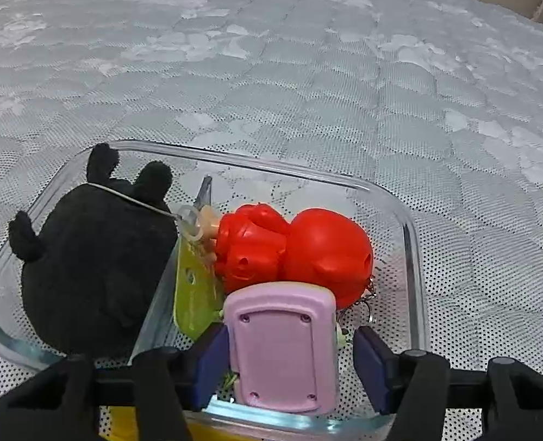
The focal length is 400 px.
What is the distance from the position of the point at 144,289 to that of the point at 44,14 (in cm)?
69.2

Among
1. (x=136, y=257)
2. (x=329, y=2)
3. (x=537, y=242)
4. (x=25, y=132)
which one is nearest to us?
(x=136, y=257)

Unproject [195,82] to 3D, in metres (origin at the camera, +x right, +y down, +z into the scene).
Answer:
(-0.078, -0.142, 0.394)

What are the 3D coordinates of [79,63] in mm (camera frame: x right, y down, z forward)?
(-232, -189, 422)

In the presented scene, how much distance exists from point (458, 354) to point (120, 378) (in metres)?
0.19

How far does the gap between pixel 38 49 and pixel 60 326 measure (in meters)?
0.49

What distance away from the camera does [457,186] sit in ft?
1.01

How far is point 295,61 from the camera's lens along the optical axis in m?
0.45

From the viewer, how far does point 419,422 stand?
62 mm

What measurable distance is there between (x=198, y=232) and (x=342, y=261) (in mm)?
70

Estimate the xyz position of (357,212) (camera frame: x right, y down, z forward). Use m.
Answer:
(0.059, -0.006, 0.276)

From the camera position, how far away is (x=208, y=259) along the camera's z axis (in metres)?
0.19

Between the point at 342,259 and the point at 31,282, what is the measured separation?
0.14 m

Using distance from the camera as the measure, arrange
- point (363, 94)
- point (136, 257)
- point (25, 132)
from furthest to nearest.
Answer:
point (363, 94), point (25, 132), point (136, 257)

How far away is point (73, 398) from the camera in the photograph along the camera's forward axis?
70mm

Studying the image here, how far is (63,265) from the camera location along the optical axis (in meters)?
0.15

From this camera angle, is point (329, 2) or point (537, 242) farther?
point (329, 2)

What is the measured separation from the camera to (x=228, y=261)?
0.19 metres

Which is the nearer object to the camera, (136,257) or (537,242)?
(136,257)

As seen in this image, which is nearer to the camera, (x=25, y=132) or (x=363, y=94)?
(x=25, y=132)

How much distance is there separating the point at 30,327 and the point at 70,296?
1.32 inches

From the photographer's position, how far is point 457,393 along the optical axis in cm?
7.9

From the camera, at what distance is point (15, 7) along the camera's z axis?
648 mm
